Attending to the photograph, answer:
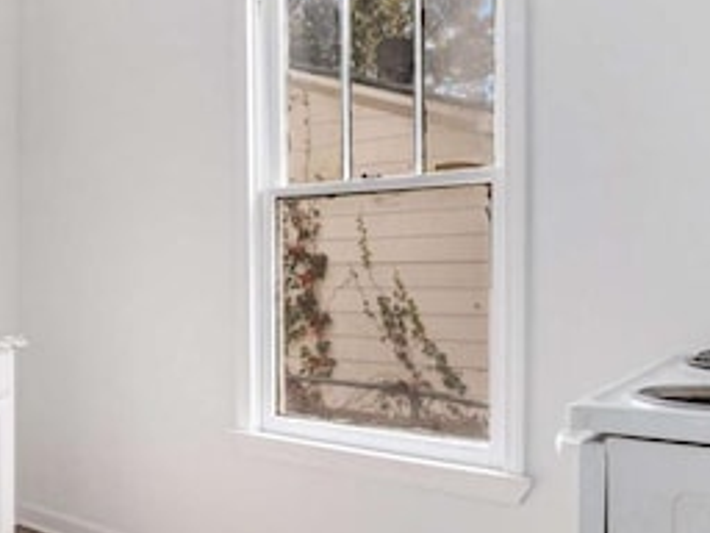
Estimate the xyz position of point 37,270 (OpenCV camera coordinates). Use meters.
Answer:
(-1.35, 0.02, 3.40)

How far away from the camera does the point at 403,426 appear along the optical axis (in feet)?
8.63

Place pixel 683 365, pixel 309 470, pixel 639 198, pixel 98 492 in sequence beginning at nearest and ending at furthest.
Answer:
pixel 683 365 < pixel 639 198 < pixel 309 470 < pixel 98 492

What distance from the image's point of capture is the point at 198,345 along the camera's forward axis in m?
2.94

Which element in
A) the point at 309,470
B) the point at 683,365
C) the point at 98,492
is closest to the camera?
the point at 683,365

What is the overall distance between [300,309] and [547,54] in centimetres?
107

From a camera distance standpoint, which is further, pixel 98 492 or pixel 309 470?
pixel 98 492

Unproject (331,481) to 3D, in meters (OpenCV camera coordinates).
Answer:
(-0.09, 0.66, 2.64)

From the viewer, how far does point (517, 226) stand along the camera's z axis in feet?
7.69

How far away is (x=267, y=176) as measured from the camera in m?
2.84

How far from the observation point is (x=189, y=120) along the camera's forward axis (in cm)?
294

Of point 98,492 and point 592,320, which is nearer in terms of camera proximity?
point 592,320

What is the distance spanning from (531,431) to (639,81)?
891 millimetres

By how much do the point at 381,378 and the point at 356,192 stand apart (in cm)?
58

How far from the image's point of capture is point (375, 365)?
269 centimetres

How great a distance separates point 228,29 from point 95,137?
744mm

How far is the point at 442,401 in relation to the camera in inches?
101

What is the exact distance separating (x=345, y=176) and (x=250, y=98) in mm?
428

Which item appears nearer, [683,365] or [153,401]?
[683,365]

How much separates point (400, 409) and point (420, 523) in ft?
1.10

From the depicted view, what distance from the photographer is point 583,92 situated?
227cm

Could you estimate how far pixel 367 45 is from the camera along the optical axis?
2.69 m

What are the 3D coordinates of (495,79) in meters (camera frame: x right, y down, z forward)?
(0.35, -0.50, 2.44)
